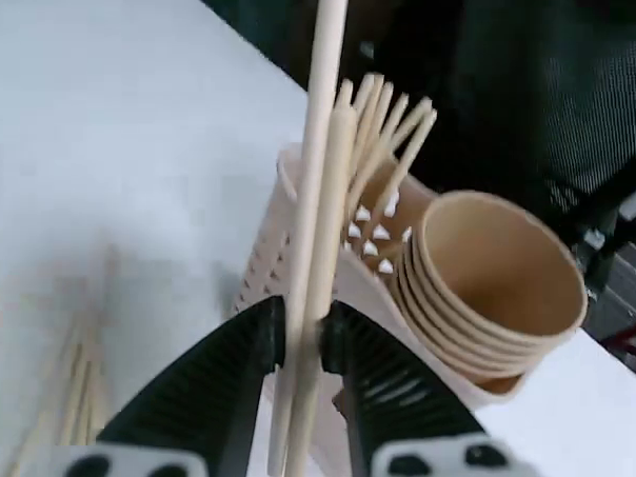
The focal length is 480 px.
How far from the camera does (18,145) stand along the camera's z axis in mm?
367

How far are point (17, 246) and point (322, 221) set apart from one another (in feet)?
0.914

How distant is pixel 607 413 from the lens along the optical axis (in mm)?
414

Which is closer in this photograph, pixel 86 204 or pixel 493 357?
pixel 493 357

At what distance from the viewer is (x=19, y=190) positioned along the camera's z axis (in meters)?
0.346

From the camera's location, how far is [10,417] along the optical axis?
0.860ft

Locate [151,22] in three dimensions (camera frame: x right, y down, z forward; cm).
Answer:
(-18.0, -23.4, 51.8)

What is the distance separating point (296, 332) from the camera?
13.7 centimetres

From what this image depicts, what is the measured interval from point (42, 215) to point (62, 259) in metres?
0.041

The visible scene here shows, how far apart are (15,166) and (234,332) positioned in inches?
12.78

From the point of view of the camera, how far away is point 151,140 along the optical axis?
1.372 ft

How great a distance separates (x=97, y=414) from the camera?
10.93 inches

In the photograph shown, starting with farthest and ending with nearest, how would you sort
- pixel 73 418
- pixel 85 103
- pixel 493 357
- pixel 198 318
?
pixel 85 103 → pixel 198 318 → pixel 73 418 → pixel 493 357

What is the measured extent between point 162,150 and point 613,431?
0.453 meters

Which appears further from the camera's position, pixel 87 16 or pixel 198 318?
pixel 87 16

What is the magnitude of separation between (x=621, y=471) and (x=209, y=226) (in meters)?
0.386

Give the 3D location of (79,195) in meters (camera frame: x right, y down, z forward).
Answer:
(-0.179, -0.033, 0.361)

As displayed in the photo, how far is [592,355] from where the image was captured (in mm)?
448

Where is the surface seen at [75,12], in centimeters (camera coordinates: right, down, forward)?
(-24.6, -23.0, 48.5)

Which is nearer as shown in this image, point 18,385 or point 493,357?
point 493,357

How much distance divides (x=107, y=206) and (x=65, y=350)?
0.116 meters

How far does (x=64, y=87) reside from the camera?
41.9 centimetres

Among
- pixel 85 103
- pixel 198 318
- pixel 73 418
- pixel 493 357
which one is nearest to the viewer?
pixel 493 357
